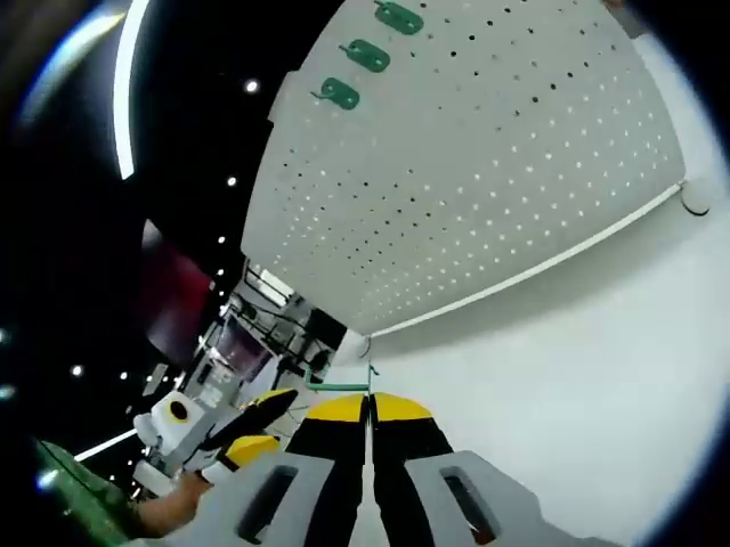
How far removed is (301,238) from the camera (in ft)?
1.277

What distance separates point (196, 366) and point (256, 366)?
6.470m

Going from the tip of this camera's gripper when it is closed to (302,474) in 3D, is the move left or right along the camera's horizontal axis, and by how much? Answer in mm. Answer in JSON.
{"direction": "left", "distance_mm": 29}

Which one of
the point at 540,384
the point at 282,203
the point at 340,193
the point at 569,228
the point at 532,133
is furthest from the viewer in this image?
the point at 282,203

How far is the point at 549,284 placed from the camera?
9.24 inches

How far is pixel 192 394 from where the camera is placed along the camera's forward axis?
4.763 meters

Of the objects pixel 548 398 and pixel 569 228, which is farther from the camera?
pixel 569 228

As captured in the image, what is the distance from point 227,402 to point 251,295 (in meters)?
3.167

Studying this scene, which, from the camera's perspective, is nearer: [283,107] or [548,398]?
[548,398]

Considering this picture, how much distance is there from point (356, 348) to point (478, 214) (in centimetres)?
46.6

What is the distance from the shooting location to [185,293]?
0.610 m

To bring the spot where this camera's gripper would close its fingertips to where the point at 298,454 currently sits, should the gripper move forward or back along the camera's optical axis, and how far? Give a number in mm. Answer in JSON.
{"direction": "back", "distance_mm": 71}

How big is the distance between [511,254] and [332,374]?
0.542 meters

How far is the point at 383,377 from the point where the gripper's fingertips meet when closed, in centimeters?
31.9

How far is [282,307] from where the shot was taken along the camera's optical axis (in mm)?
6560

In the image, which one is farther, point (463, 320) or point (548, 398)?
point (463, 320)

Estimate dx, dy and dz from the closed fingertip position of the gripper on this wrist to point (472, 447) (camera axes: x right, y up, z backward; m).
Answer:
(0.096, -0.117, -0.063)

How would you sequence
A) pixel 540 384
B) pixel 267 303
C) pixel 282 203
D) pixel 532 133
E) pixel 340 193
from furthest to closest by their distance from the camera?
pixel 267 303 > pixel 282 203 > pixel 340 193 > pixel 540 384 > pixel 532 133

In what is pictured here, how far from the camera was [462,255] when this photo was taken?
11.71 inches

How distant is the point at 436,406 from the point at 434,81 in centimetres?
36.3

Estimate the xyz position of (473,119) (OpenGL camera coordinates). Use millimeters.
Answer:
(96, 149, -169)

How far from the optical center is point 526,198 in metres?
0.205

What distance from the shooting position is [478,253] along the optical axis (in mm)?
284

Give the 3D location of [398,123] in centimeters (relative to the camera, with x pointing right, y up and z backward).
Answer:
(2.9, 15.6, -20.0)

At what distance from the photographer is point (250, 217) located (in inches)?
15.35

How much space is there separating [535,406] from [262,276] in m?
7.019

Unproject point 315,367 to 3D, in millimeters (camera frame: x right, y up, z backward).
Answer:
(-777, -1242, -3285)
